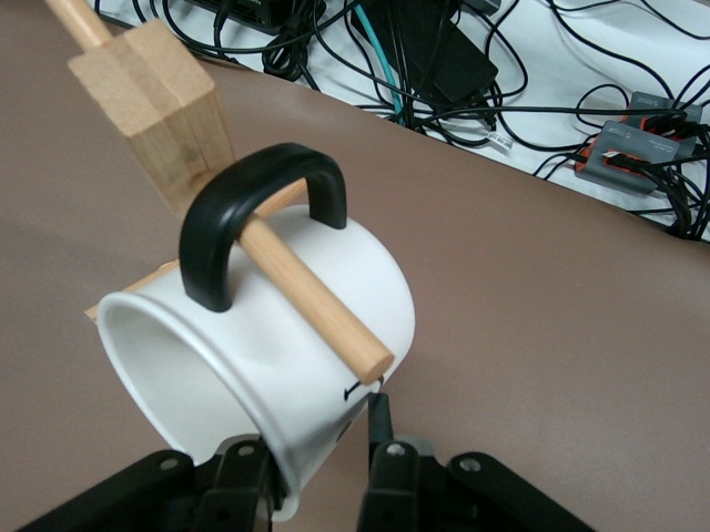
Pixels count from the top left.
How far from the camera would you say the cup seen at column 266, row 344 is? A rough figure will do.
12 centimetres
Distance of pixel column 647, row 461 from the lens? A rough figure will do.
44 centimetres
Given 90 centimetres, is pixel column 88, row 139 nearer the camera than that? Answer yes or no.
Yes
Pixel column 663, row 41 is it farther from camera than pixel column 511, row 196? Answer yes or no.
Yes
